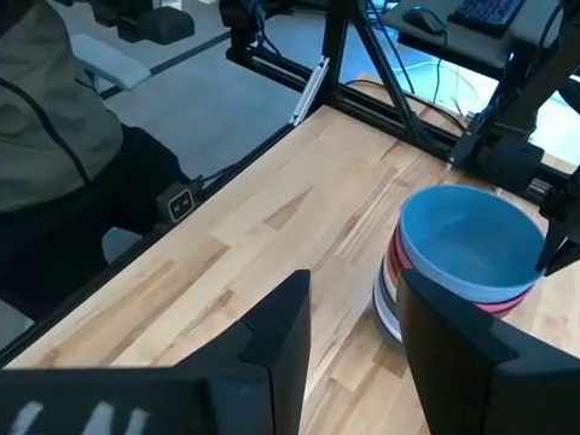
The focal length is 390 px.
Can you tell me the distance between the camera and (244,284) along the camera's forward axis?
581mm

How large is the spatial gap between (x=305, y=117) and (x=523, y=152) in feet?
1.85

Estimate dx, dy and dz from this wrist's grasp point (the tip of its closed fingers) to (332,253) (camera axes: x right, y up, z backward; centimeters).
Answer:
(5.0, -3.8, -51.7)

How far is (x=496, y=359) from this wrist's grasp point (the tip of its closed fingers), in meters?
0.05

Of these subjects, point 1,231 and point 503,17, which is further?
point 503,17

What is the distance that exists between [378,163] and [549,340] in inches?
16.47

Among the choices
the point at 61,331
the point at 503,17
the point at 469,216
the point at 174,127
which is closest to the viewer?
the point at 469,216

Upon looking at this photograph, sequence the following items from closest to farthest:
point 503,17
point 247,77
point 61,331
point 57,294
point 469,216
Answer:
point 469,216
point 61,331
point 57,294
point 503,17
point 247,77

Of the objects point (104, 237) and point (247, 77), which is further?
point (247, 77)

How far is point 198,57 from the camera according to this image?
8.379 feet

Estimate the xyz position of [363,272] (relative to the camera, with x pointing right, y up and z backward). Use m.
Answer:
(0.115, -0.085, -0.605)

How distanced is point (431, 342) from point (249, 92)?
2402 millimetres

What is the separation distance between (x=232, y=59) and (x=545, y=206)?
85.0 centimetres

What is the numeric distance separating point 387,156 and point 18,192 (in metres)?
0.75

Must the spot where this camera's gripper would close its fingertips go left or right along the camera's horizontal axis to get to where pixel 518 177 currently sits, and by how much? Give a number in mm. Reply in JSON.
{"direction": "right", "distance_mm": 186}

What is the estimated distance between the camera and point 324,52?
31.58 inches

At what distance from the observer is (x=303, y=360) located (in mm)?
88

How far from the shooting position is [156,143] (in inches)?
41.85

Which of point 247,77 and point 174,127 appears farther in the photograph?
point 247,77

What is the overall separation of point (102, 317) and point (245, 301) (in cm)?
18.8

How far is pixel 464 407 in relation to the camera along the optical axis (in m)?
0.07

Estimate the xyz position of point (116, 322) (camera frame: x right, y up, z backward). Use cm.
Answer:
(-22.7, -13.8, -53.5)

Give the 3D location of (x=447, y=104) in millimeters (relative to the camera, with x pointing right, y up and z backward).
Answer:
(387, 277, -932)

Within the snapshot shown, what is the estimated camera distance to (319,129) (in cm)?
82.5

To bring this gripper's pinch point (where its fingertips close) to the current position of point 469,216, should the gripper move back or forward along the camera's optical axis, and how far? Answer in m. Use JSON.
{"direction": "forward", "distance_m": 0.323}

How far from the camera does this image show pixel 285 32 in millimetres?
2915

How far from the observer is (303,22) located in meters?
3.04
